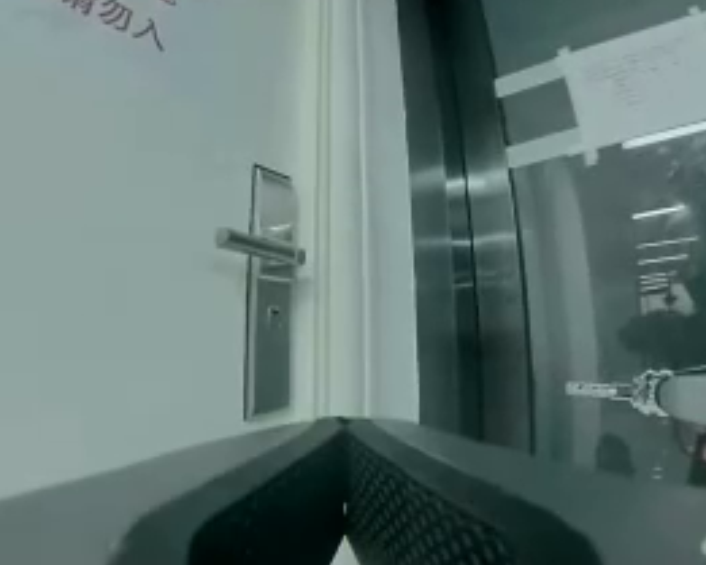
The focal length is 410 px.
Input: Tell me if the surface at (704, 155) is beyond 1.3 m from the camera.
Output: No
Input: Tell me if the surface at (477, 458) is beyond 0.06 m from the camera.
Output: Yes
Input: Tell me if the surface at (369, 82) is beyond 1.7 m from the camera.
Output: No
Input: Tell me if the surface at (539, 482) is beyond 0.06 m from the camera.
Output: Yes
Input: Tell me if the surface at (20, 271) is beyond 0.2 m from the camera.
Output: Yes
Input: Tell me if the surface at (374, 206) is beyond 0.4 m from the camera.
Output: Yes
